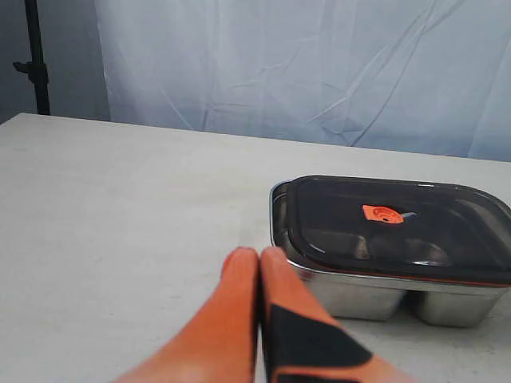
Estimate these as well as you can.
(1) Do I correct left or right to get aligned with the lunch box at (x=359, y=295)?
Solution: right
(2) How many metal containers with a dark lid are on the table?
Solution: There is one metal container with a dark lid.
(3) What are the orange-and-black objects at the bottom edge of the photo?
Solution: They are the fingers of the gripper.
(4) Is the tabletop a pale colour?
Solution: Yes, it is.
(5) If I'm looking through this camera, how far away is the lunch box at (x=359, y=295) (m)? Round it.
Solution: 0.34
